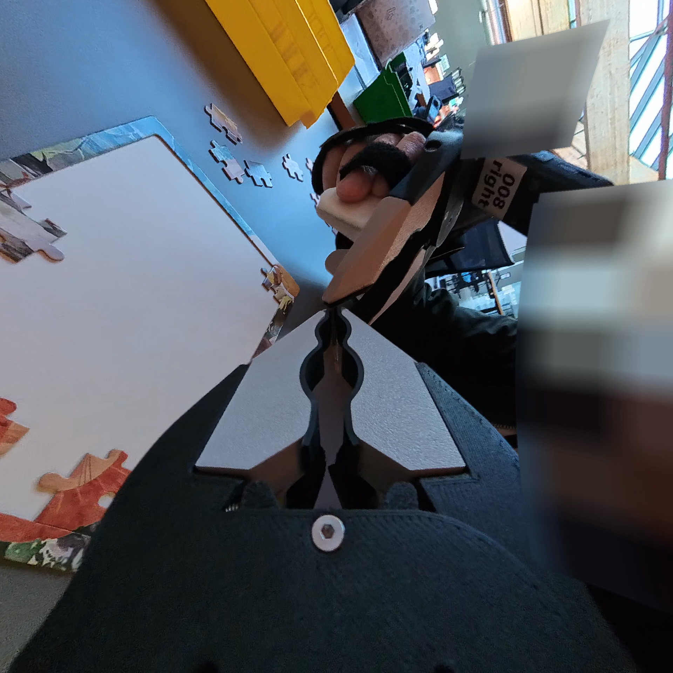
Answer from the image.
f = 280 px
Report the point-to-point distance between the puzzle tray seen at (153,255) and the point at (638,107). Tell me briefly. About 792.2 centimetres apart.
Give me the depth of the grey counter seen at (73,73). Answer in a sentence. That's 21.0 centimetres.
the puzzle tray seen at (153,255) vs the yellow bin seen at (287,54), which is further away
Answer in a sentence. The farther one is the yellow bin.
